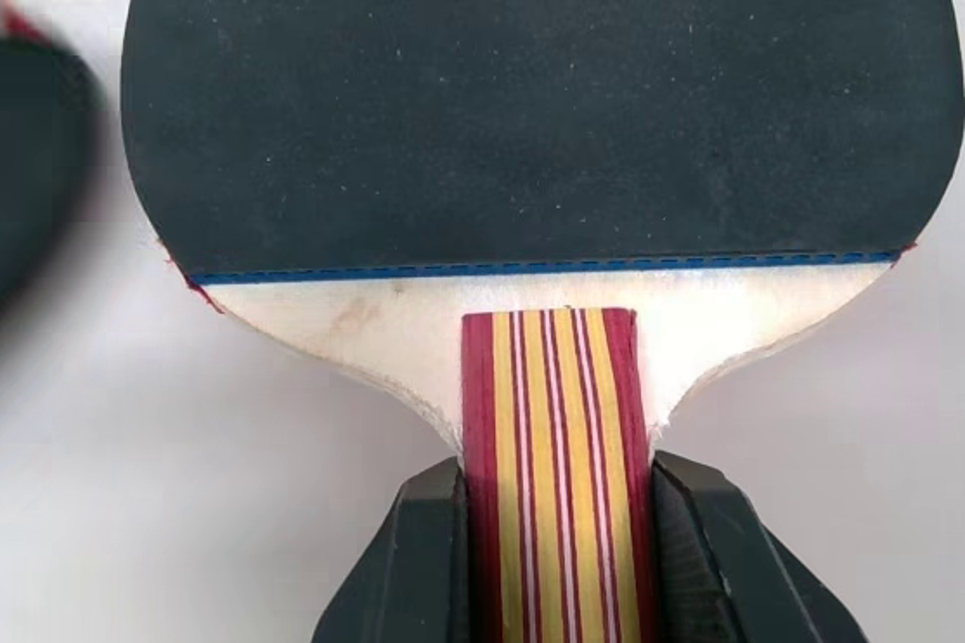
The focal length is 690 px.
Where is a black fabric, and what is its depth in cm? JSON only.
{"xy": [309, 134], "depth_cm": 10.6}
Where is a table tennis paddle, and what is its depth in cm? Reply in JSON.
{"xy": [536, 217], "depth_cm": 10.4}
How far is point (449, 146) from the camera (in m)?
0.106
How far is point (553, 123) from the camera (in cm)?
10.6
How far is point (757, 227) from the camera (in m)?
0.105
